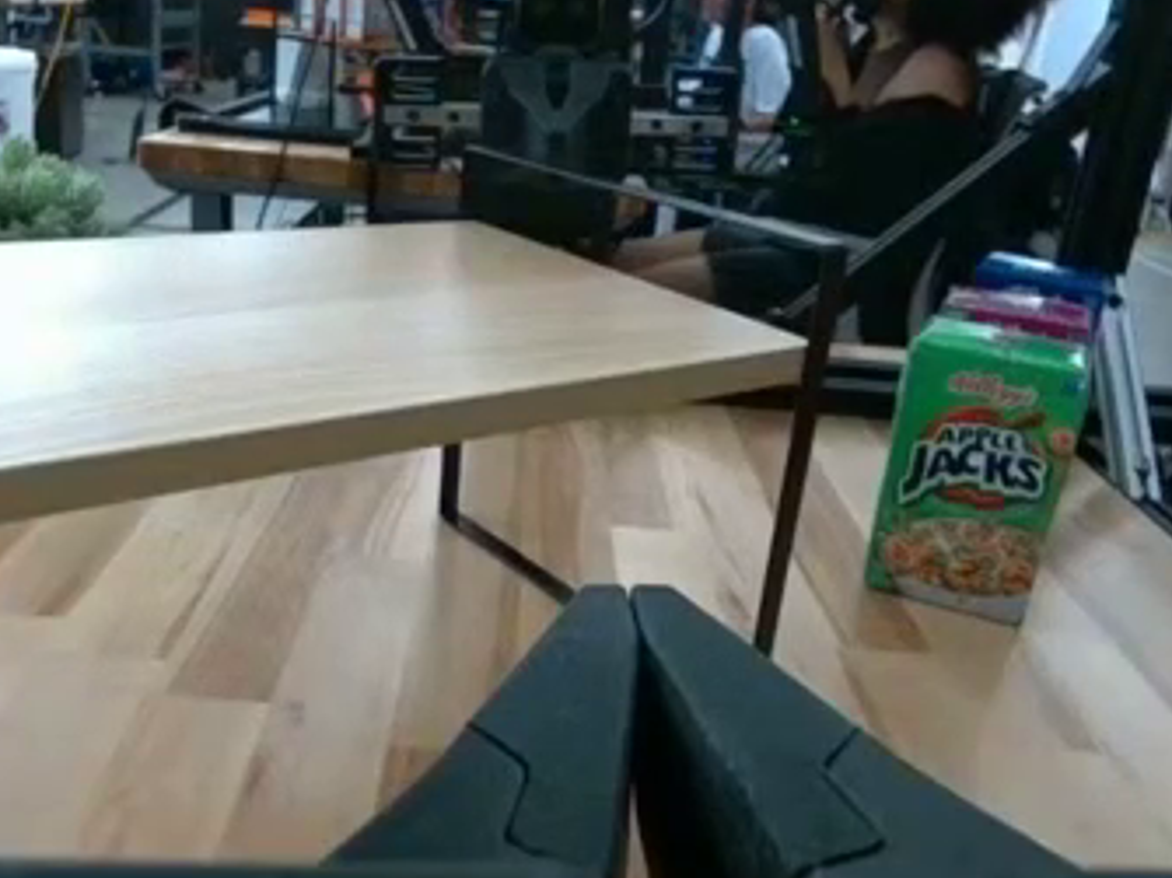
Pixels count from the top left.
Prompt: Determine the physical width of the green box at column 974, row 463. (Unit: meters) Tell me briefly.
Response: 0.07 m

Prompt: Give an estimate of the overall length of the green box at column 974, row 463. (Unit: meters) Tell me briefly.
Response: It measures roughly 0.13 m.

